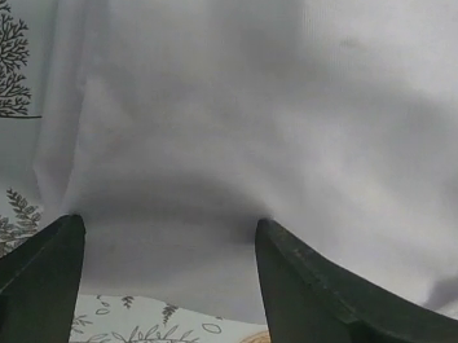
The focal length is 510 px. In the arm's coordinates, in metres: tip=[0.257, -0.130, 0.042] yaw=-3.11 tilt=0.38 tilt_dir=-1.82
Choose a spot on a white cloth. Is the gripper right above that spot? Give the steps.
White cloth: pixel (309, 51)
Going straight down, the gripper lands at: (164, 210)
Offset right in the picture ≈ 0.040 m
Offset up in the picture ≈ 0.050 m
Picture right, in the arm's axes = (cos(yaw), sin(yaw)) = (cos(-3.11), sin(-3.11)) = (-1.000, -0.032)
Picture up, in the arm's axes = (-sin(yaw), cos(yaw)) = (0.032, -1.000)
Move = offset right · picture right + offset up · picture up = 0.040 · (-1.000, -0.032) + 0.050 · (0.032, -1.000) = (-0.038, -0.051) m
Goal = tip + move = (0.257, -0.130) + (-0.038, -0.051) = (0.219, -0.181) m
Distance to move = √((-0.038)² + (-0.051)²) = 0.064 m
Lined up (within 0.02 m)? 0.064 ≥ 0.02, so no
